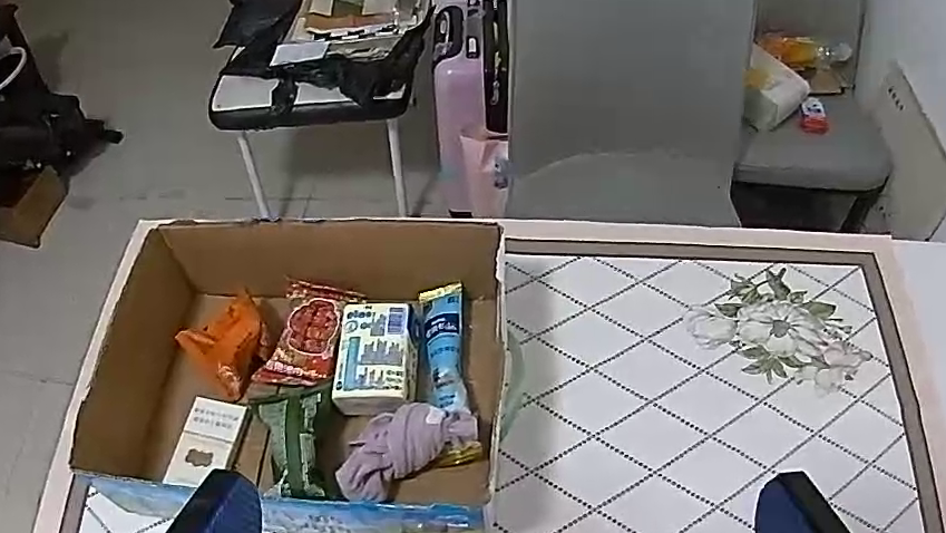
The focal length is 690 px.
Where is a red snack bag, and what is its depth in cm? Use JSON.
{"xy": [302, 357], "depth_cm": 60.0}
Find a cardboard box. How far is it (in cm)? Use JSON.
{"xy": [18, 221], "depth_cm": 159.9}
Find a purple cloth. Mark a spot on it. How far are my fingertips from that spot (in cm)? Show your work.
Where the fingertips would meet: at (509, 479), depth: about 12.9 cm
Purple cloth: at (401, 442), depth: about 53.1 cm
Ahead = object depth - fingertip depth = 53.1 - 12.9 = 40.2 cm
Right of the fingertips: about -8.2 cm
Down from the fingertips: about 8.3 cm
Distance = sqrt(ahead^2 + right^2 + down^2) = sqrt(40.2^2 + (-8.2)^2 + 8.3^2) = 41.9 cm
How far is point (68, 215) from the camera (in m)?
1.72
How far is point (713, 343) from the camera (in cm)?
64.2
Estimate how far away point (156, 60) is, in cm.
215.8
